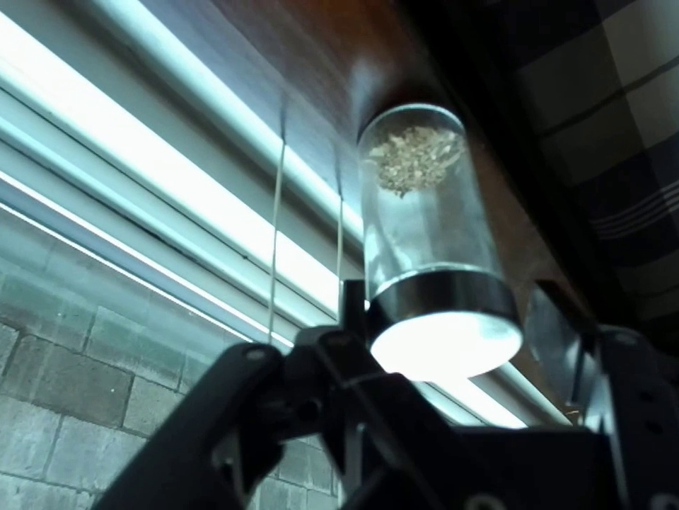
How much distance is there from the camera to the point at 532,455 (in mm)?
89

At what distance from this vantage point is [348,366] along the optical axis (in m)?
0.112

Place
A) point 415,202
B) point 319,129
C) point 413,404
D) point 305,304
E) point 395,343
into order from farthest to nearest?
point 305,304, point 319,129, point 415,202, point 395,343, point 413,404

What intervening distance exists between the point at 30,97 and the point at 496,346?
0.223m

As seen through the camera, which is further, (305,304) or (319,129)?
(305,304)

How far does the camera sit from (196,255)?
0.325 m

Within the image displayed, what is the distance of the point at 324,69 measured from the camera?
0.185 metres

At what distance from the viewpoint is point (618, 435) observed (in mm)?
84

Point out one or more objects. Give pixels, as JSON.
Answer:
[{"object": "clear glass bottle", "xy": [424, 213]}]

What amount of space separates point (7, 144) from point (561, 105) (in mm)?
425

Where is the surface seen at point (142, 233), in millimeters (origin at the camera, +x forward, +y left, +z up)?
(305, 115, 13)

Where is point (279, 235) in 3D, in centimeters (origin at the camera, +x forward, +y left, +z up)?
(30.4, 3.5, 1.1)

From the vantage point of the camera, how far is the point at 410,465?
7.6 centimetres

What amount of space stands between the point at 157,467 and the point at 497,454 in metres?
0.057

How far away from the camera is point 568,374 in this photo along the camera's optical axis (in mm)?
133

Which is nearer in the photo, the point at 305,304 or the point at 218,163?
the point at 218,163

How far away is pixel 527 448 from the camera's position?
91mm

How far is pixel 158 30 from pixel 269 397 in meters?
0.181
